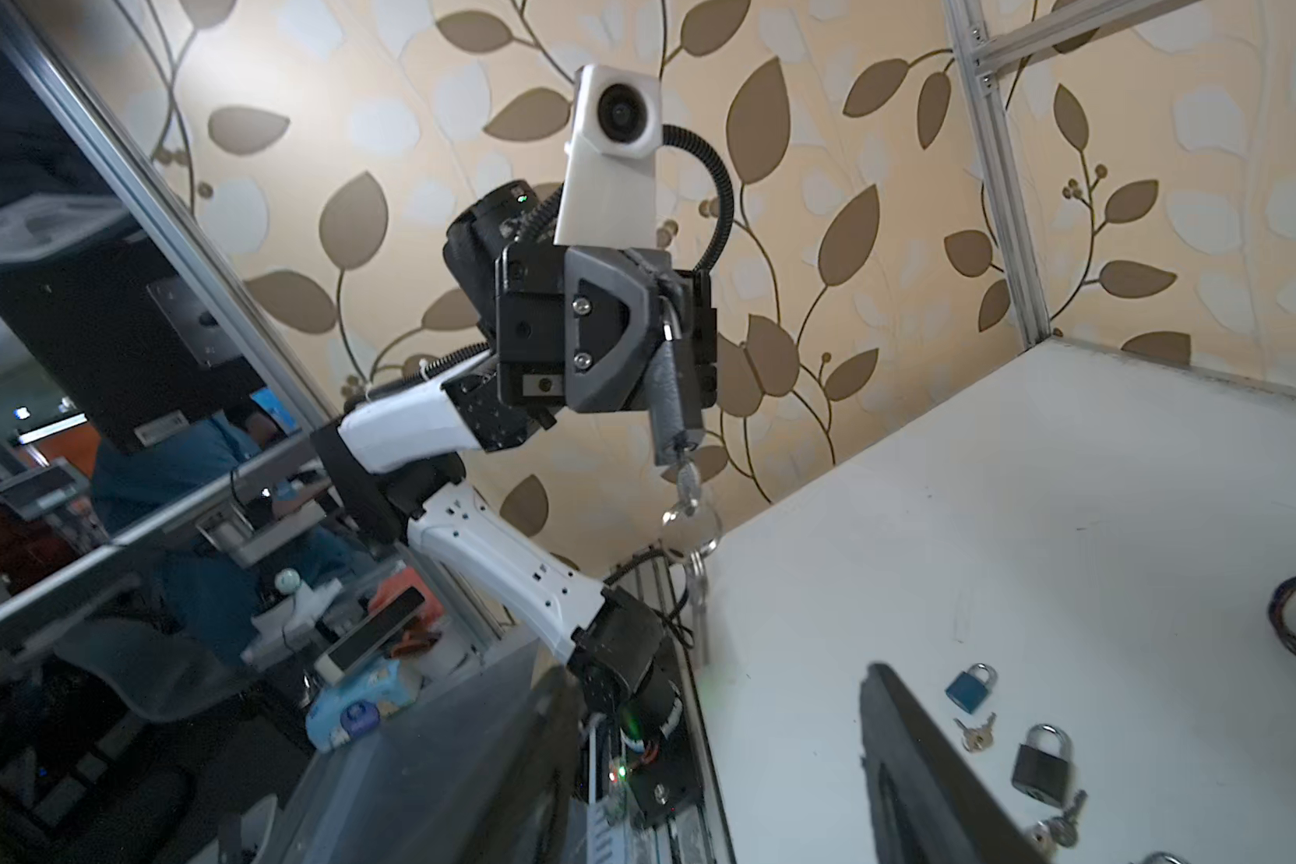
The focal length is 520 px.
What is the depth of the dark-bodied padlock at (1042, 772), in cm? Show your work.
Actual size ≈ 5.4 cm
Opposite edges: (1036, 798), (1054, 726)
Size in the image = √((1054 - 1036)² + (798 - 726)²) = 74 px
Distance from the camera = focal length × actual size / size in the image = 520 × 5.4 / 74 = 37.9 cm
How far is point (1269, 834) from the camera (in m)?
0.310
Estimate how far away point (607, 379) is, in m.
0.201
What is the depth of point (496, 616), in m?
0.826
